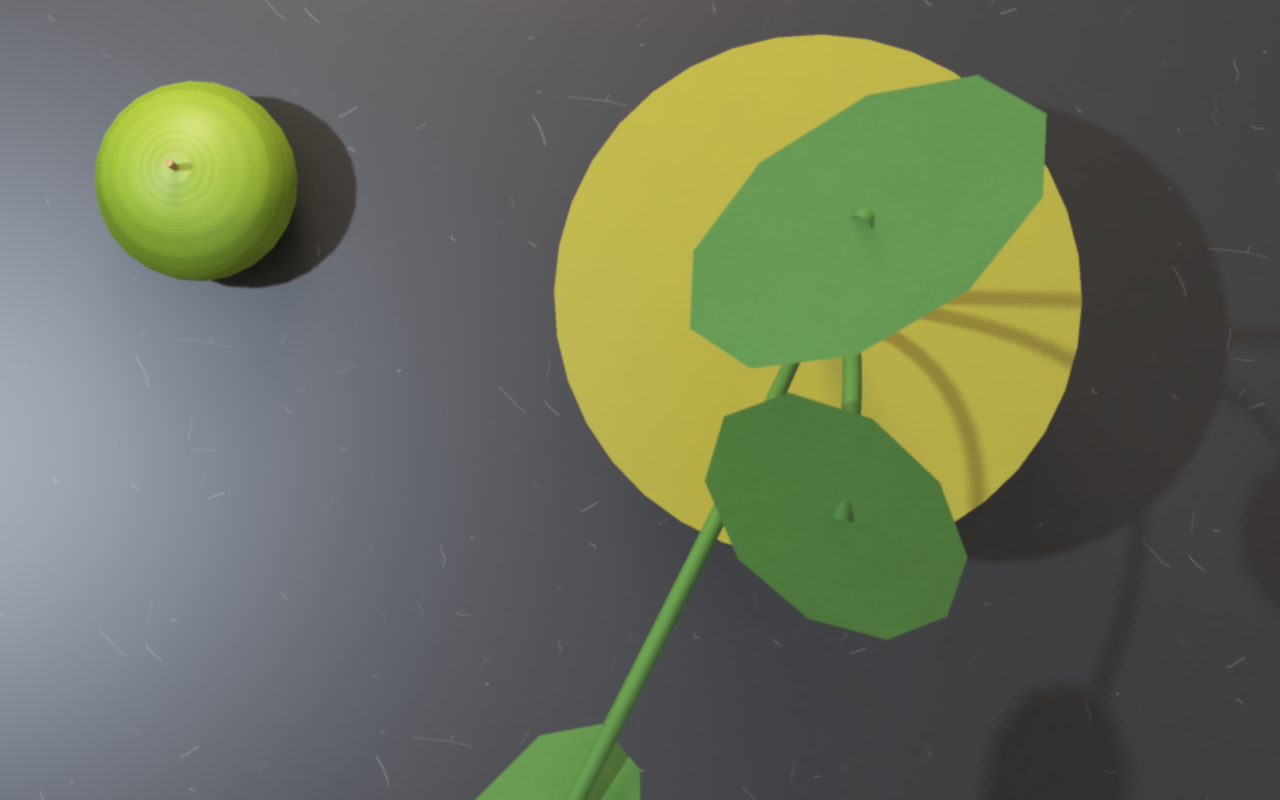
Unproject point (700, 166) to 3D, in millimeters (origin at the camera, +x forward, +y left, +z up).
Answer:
(602, -17, 66)

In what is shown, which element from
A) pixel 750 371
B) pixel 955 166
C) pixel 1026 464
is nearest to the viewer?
pixel 955 166

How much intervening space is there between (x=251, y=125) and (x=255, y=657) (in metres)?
0.183

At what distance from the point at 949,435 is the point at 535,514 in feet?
0.606

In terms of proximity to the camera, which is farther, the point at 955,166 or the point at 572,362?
the point at 572,362

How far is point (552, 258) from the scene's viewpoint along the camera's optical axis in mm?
736

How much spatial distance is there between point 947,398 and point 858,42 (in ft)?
0.342

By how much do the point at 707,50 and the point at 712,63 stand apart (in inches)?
5.42

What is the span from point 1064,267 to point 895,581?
20.1 centimetres

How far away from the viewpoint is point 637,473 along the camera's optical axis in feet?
1.964

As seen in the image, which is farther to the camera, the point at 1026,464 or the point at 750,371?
the point at 1026,464

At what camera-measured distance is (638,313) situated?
601 millimetres

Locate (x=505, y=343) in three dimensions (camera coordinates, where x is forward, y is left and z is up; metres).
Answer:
(0.735, 0.047, 0.020)

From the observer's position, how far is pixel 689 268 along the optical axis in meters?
0.601

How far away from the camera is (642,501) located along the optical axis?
0.732 m

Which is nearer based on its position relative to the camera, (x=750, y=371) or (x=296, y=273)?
(x=750, y=371)

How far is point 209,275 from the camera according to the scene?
702 millimetres

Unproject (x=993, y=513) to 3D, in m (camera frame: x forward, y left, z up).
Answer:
(0.731, -0.121, -0.039)

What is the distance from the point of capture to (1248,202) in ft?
2.409

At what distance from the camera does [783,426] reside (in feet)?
1.326

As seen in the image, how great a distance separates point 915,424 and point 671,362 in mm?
71

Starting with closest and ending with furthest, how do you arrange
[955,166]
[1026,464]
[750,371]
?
[955,166], [750,371], [1026,464]

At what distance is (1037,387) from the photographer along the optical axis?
0.598 meters
